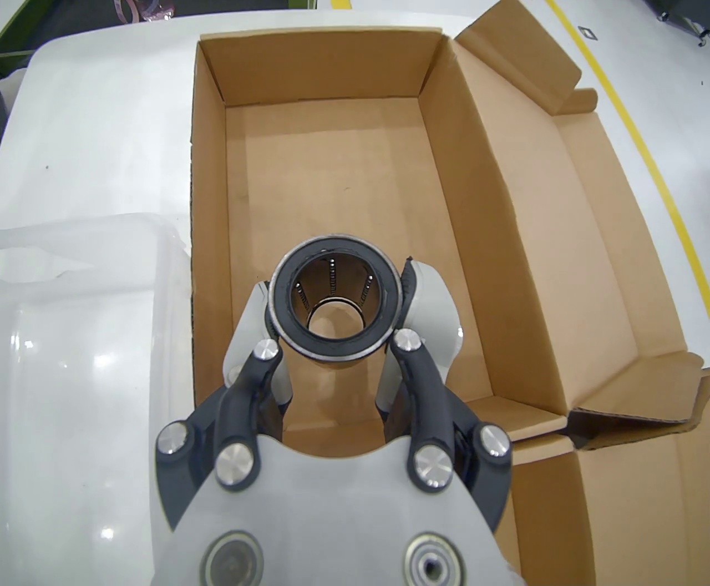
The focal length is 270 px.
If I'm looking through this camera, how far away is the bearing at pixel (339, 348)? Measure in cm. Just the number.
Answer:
10.1
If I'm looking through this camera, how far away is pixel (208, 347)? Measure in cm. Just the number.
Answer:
16.1
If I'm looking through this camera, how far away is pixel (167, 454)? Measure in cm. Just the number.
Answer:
6.5
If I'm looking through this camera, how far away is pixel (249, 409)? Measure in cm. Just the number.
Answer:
7.1
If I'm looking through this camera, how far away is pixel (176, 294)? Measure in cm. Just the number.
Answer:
12.9
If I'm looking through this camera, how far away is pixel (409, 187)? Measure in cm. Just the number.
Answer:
25.2
